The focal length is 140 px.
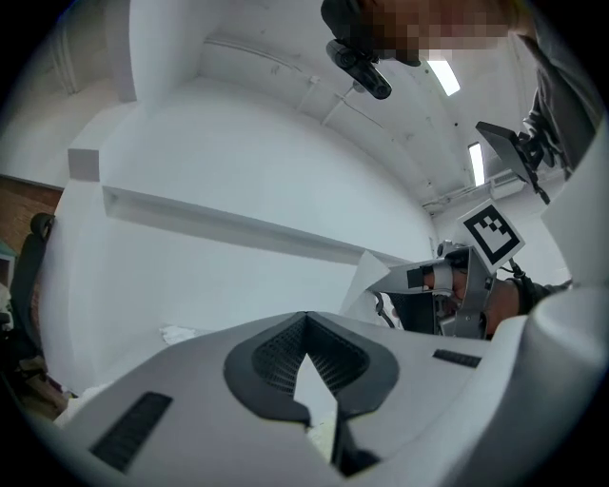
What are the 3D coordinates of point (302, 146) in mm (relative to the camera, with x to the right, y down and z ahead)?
(-27, -929, 1242)

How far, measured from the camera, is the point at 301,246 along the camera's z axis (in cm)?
116.4

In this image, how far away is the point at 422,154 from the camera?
1.883 metres

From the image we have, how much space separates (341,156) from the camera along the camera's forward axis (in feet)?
5.051

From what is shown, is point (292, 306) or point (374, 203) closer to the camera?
point (292, 306)

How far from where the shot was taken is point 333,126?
1594 mm

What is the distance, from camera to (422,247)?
231.4cm

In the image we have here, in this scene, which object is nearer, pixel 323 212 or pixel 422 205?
pixel 323 212

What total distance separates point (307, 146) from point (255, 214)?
0.959m

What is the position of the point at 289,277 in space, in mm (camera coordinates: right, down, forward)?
(-114, 262, 1057)

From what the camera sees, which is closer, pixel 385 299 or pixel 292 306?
pixel 292 306

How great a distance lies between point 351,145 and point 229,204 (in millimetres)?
1877

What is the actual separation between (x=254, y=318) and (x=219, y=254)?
480 millimetres

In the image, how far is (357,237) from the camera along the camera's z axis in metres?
1.323

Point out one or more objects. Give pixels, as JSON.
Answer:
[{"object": "tissue", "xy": [373, 279]}]

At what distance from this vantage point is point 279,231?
105.5 cm

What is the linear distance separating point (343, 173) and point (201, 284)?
164.9 centimetres

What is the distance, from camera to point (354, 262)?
1433 millimetres
